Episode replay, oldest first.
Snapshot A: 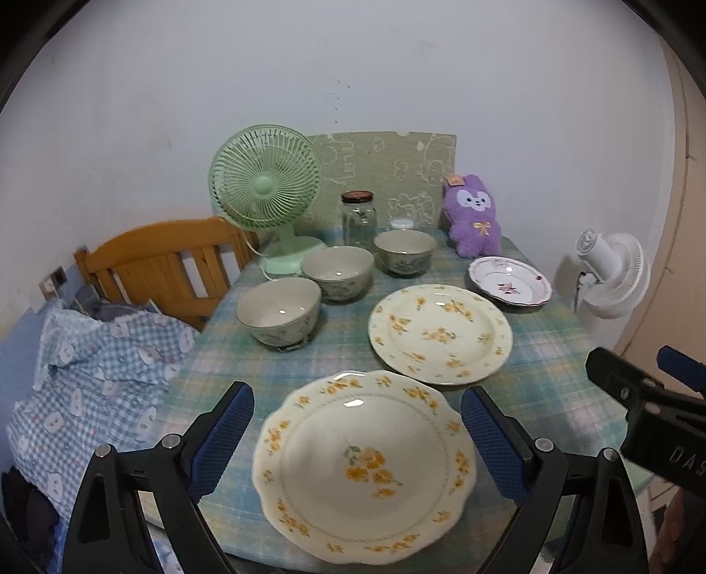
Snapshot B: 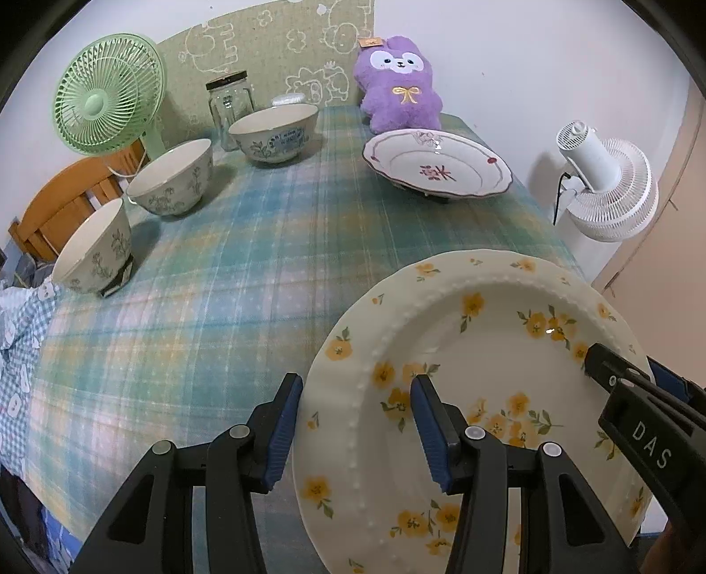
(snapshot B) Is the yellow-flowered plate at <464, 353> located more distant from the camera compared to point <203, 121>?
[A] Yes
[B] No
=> B
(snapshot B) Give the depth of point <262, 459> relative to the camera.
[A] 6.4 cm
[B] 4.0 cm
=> A
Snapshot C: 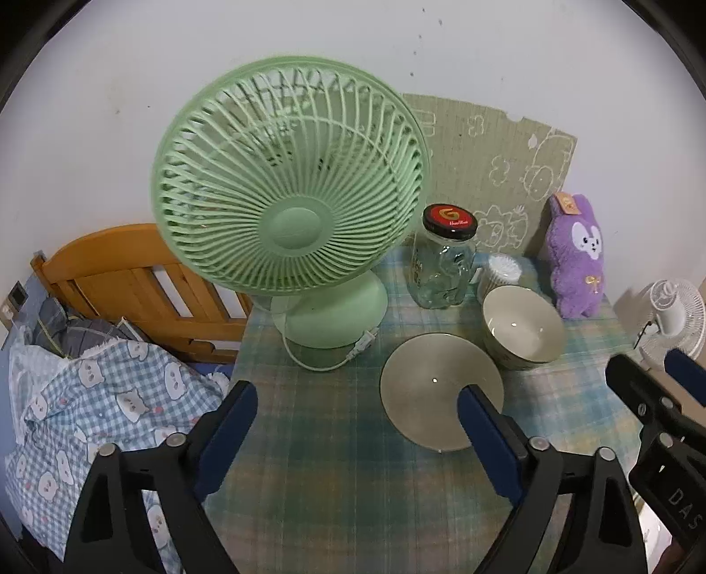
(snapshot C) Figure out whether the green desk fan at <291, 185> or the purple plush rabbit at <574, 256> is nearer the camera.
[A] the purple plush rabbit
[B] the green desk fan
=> B
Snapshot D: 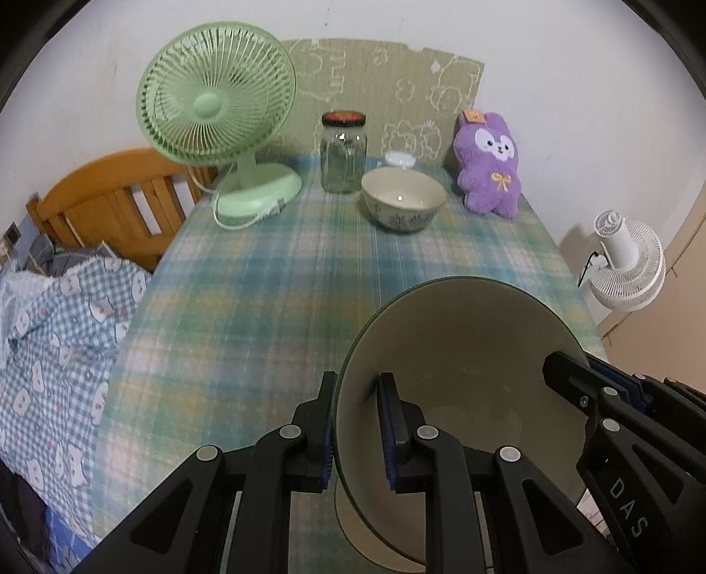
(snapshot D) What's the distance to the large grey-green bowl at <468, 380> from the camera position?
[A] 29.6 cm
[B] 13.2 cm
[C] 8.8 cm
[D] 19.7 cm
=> B
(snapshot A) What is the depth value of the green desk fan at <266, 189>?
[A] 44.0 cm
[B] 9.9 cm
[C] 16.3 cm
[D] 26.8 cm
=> A
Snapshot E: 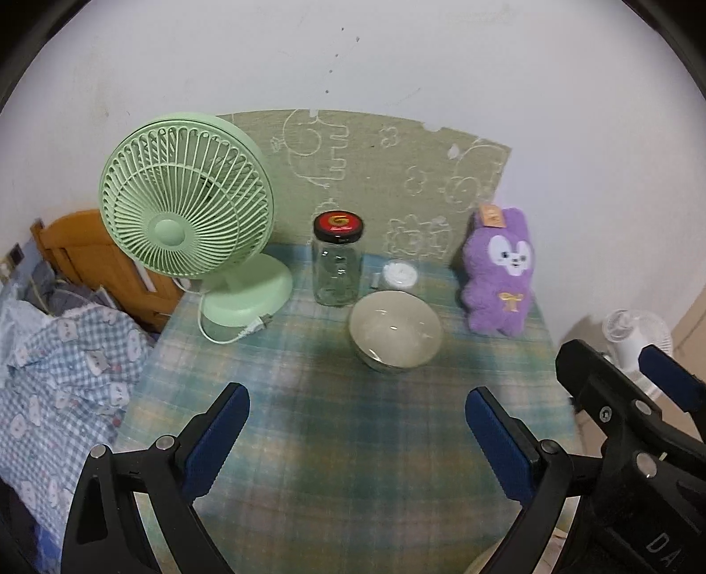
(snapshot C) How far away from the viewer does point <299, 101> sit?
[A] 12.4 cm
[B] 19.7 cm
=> A
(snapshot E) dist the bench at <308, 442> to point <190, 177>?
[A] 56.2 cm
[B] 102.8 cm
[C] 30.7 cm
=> C
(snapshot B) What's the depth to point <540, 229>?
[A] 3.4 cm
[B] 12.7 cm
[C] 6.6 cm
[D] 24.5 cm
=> D
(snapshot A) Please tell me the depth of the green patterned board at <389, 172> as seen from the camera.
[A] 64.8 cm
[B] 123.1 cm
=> A
